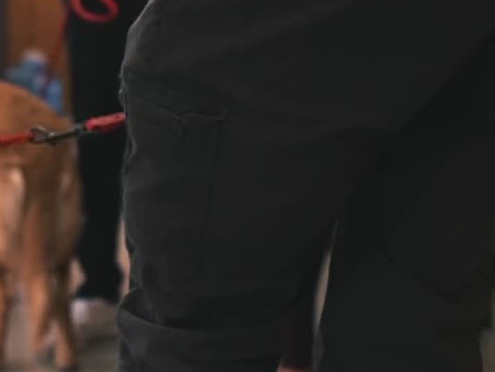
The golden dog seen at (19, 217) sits 2.95 m from the camera.
